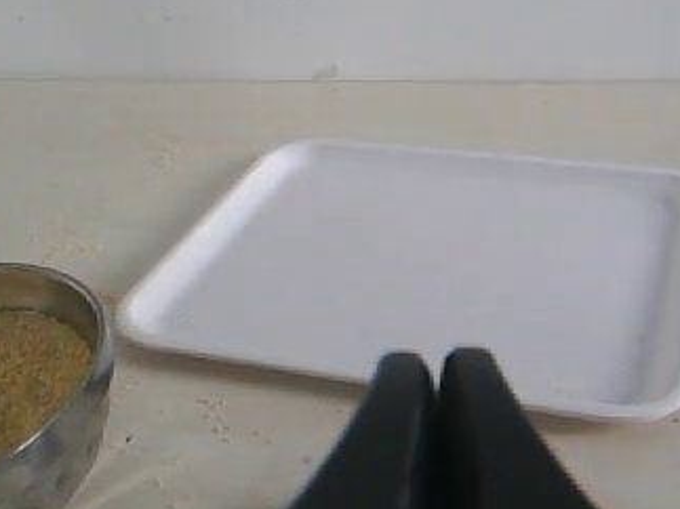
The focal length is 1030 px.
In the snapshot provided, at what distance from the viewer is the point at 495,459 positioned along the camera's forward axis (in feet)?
0.301

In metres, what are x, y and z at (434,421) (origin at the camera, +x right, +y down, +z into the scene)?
(0.009, 0.016, 0.099)

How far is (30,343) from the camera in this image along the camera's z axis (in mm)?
431

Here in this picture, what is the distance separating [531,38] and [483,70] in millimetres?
41

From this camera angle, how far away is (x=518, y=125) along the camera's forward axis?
2.068 ft

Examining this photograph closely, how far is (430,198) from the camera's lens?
56.4 centimetres

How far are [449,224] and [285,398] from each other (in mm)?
144

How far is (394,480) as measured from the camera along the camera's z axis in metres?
0.089

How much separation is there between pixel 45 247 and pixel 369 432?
50.5 cm

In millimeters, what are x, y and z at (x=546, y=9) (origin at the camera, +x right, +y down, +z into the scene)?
(133, -158, 651)

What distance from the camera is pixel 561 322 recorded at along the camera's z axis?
0.462 meters

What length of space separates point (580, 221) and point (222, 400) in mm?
203

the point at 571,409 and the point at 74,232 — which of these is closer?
the point at 571,409

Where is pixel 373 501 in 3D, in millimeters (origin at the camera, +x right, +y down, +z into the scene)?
(3, 20, 86)

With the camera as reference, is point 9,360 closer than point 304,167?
Yes

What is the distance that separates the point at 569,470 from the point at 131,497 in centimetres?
16.5

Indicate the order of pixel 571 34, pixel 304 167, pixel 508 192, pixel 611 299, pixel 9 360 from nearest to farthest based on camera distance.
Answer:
pixel 9 360, pixel 611 299, pixel 508 192, pixel 304 167, pixel 571 34

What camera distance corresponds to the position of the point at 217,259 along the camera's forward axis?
542 millimetres

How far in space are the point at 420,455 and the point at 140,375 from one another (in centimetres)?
39.4

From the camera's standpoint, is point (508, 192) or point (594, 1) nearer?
point (508, 192)

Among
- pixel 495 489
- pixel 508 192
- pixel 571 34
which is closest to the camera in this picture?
pixel 495 489

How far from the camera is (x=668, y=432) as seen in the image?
0.401 m

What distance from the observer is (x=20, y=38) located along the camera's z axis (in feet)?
2.528
